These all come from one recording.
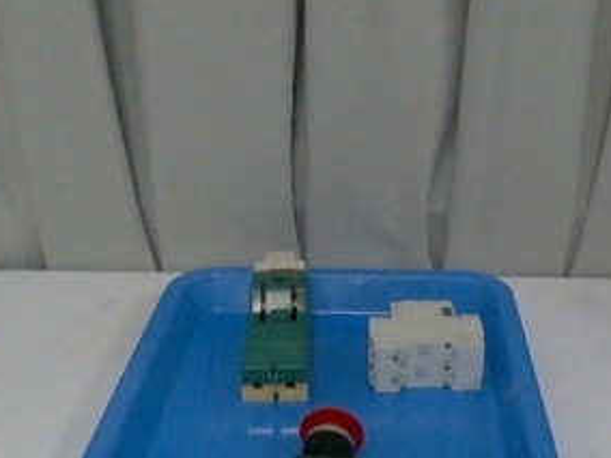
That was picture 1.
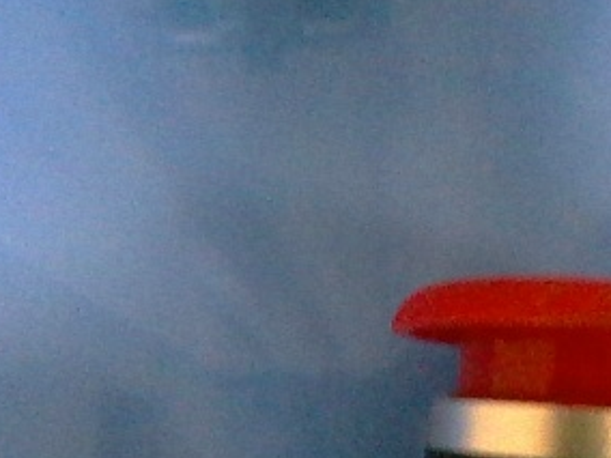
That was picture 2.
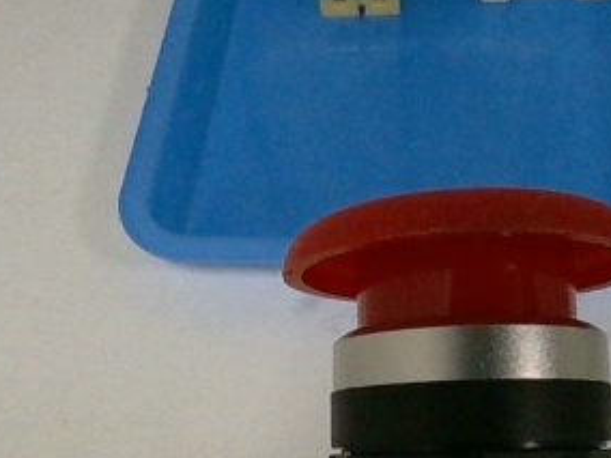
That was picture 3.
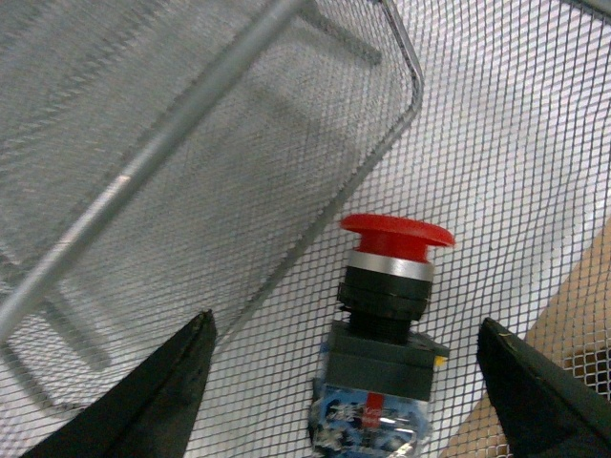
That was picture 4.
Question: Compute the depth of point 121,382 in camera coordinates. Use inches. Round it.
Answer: 3 inches

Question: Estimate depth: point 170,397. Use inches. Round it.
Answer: 3 inches

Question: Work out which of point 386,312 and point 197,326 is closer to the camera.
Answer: Point 197,326

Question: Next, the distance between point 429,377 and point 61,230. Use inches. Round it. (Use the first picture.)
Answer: 14 inches

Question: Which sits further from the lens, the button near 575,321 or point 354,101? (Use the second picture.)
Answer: Point 354,101

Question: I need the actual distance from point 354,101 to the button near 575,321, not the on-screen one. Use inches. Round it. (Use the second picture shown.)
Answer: 2 inches

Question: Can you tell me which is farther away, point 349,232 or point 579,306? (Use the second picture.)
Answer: Point 349,232

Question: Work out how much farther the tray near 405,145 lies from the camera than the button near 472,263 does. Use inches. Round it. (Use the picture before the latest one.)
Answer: 15 inches

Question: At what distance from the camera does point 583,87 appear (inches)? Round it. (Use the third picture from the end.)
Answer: 5 inches

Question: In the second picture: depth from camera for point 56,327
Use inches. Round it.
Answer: 5 inches

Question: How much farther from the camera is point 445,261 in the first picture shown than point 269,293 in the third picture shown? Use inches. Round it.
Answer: 13 inches

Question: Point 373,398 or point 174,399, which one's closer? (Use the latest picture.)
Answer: Point 174,399

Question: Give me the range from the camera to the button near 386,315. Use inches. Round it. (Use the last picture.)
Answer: 5 inches

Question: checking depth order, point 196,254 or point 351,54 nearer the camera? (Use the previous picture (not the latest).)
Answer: Point 196,254

